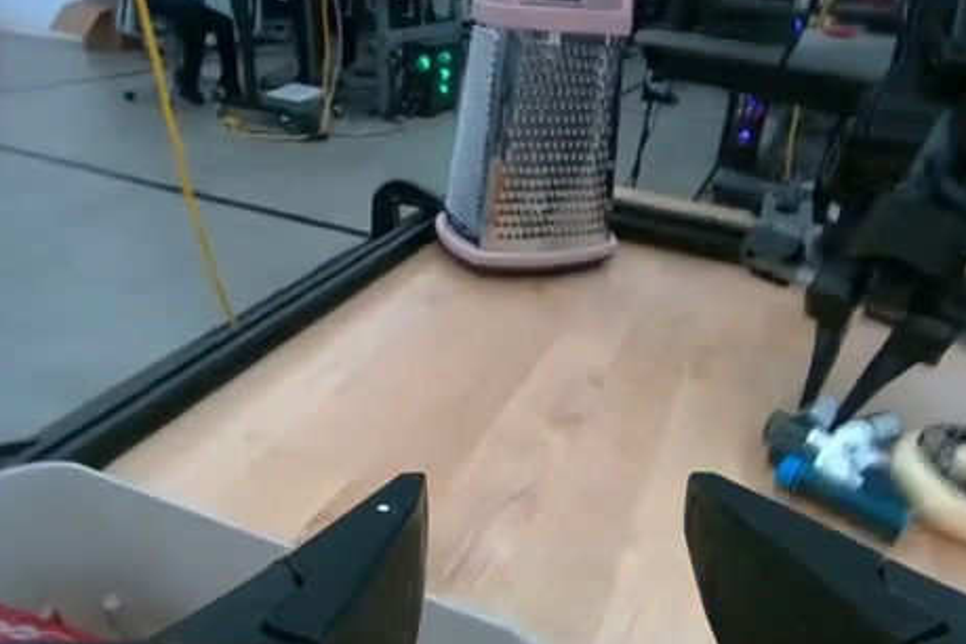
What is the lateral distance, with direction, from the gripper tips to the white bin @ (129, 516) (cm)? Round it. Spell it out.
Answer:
Thirteen centimetres to the left.
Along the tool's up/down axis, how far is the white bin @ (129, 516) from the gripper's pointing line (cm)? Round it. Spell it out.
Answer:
Six centimetres down.
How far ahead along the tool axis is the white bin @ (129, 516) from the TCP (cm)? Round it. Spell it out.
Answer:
Ten centimetres.
